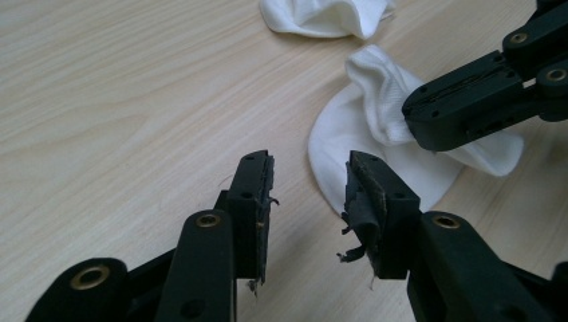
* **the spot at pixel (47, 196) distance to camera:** 13 centimetres
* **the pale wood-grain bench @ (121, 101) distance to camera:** 16 centimetres
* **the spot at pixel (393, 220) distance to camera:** 7 centimetres
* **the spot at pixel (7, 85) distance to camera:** 16 centimetres
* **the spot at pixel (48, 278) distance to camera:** 11 centimetres
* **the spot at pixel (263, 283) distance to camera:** 12 centimetres
